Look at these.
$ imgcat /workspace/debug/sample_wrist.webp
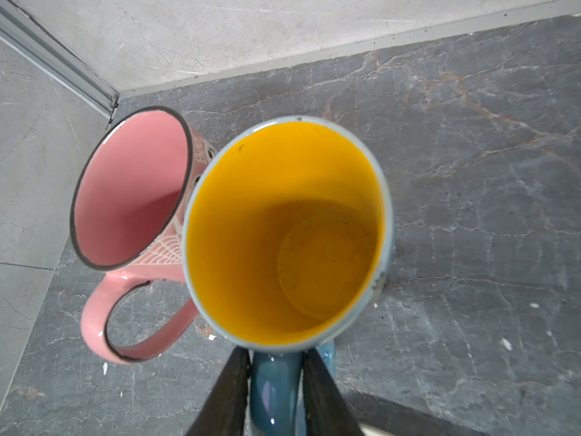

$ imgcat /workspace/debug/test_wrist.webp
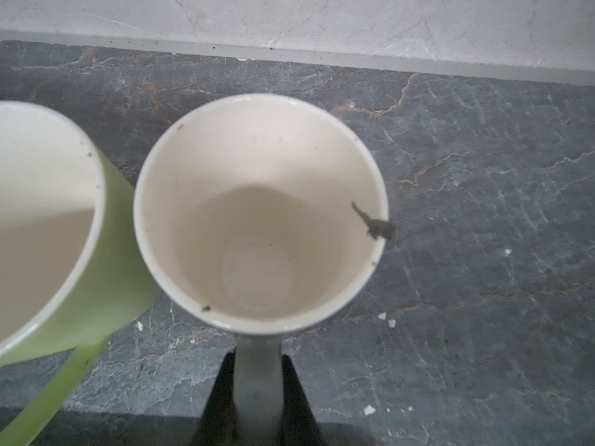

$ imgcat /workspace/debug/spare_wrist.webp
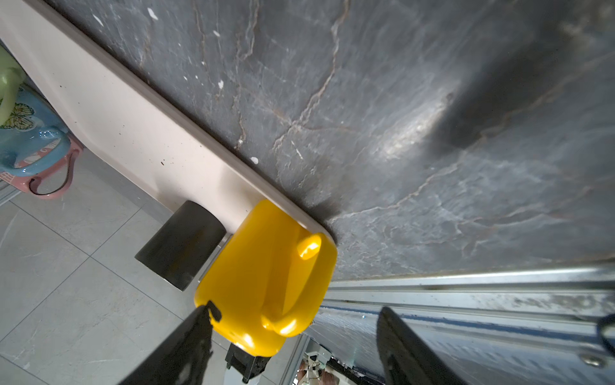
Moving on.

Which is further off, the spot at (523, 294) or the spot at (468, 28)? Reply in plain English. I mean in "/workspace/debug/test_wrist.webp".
Of the two, the spot at (523, 294) and the spot at (468, 28), the farther is the spot at (468, 28).
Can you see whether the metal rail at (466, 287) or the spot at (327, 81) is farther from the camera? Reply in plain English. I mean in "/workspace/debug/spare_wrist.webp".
Of the metal rail at (466, 287) and the spot at (327, 81), the one sitting further away is the metal rail at (466, 287).
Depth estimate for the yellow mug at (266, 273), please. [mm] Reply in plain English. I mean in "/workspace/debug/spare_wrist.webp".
The depth of the yellow mug at (266, 273) is 158 mm.
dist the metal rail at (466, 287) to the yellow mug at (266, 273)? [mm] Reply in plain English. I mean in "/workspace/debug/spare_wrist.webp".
The straight-line distance between the metal rail at (466, 287) and the yellow mug at (266, 273) is 140 mm.
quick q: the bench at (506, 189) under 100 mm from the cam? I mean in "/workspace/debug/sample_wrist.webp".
no
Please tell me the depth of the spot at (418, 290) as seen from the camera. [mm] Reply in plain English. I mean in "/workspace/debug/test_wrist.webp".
Measured from the camera, the spot at (418, 290) is 194 mm away.
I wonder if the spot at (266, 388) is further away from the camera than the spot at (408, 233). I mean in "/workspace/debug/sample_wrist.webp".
no
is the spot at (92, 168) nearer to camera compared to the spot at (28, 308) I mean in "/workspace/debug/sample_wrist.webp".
yes
